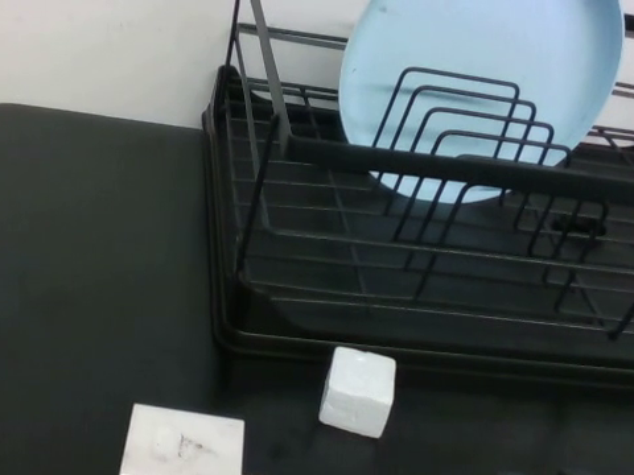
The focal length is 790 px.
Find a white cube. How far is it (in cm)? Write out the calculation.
Location: (357, 389)
Edges: (326, 384), (392, 400)
Span in pixels = √((392 − 326)² + (400 − 384)²) = 68 px
Physical span ≈ 3.8 cm
Depth = focal length × physical span / span in pixels = 790 × 3.8 / 68 = 44.1 cm
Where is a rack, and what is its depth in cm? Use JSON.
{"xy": [346, 263], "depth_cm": 54.0}
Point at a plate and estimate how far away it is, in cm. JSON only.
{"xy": [484, 89], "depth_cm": 63.8}
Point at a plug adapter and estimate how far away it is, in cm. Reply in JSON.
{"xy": [182, 466], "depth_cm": 37.3}
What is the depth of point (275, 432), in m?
0.439
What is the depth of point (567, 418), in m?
0.482
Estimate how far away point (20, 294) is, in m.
0.497
